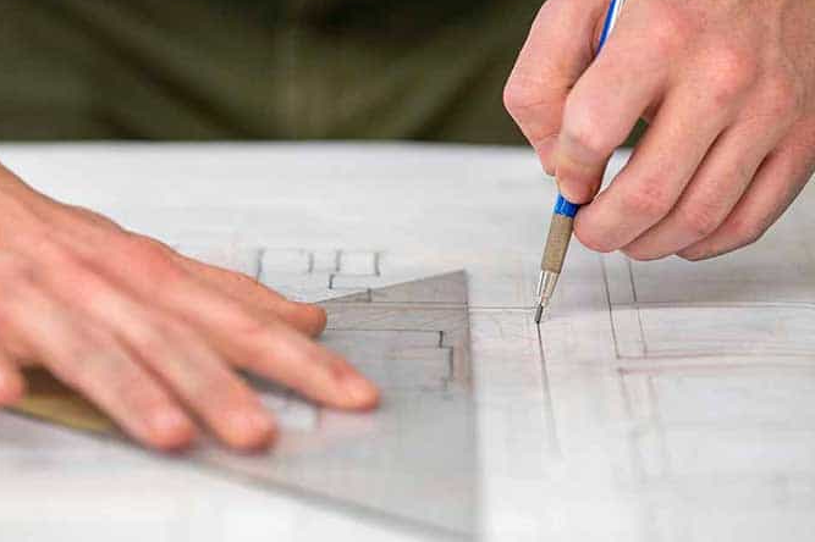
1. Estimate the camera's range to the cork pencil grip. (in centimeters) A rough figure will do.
78
